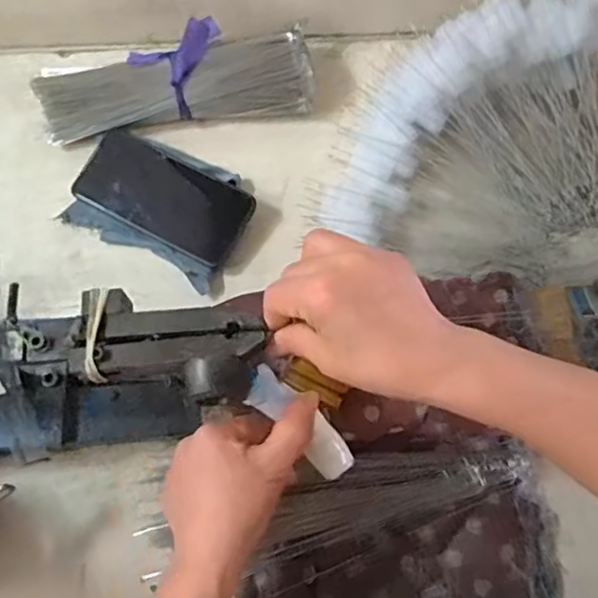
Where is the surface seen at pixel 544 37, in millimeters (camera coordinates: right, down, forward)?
(234, -249, 570)

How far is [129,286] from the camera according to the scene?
1.791ft

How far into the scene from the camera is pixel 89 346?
1.164 feet

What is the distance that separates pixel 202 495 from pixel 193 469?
0.018 meters

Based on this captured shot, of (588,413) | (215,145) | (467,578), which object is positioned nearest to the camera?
(588,413)

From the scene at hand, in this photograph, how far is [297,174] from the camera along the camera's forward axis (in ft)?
1.901

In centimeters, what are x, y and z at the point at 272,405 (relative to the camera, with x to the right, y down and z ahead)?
(-1.7, 6.9, 38.6)

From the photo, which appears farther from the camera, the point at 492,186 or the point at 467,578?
the point at 492,186

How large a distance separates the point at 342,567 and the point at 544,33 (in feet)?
1.683

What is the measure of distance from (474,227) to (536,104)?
131mm

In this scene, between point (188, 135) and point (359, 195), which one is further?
point (188, 135)

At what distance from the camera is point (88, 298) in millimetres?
367

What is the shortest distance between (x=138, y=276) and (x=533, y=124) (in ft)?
1.313

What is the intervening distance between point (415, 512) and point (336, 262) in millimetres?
251

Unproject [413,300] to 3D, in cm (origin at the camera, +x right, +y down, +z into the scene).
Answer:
(6.2, 0.1, 32.3)

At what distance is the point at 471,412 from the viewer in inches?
12.34

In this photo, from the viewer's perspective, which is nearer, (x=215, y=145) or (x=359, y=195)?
(x=359, y=195)

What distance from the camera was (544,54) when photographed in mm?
571

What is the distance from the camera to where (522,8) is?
0.559 m

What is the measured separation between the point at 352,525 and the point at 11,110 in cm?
51.4

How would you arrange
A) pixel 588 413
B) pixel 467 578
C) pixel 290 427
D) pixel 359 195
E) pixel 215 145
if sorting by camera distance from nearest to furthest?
1. pixel 588 413
2. pixel 290 427
3. pixel 467 578
4. pixel 359 195
5. pixel 215 145

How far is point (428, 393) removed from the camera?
0.312 m

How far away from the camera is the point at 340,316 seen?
0.317 metres
